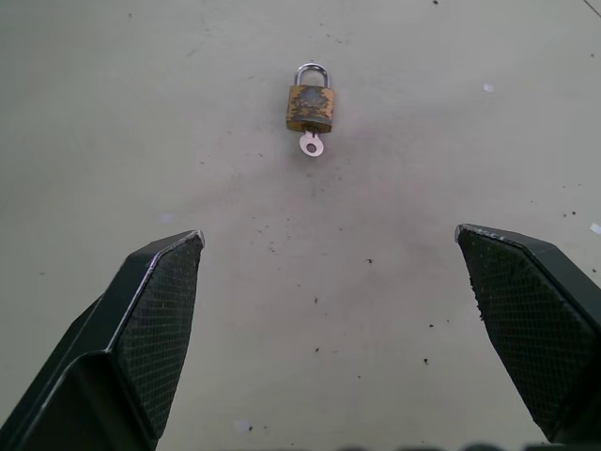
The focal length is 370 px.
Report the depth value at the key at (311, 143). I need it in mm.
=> 188
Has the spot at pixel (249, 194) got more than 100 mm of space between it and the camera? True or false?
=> True.
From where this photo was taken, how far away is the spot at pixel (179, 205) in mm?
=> 178
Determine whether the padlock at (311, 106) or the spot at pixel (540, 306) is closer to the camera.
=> spot at pixel (540, 306)
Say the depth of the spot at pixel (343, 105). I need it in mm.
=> 203
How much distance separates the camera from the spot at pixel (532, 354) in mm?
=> 71
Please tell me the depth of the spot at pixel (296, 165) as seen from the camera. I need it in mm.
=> 189
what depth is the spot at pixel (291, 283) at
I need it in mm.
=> 163
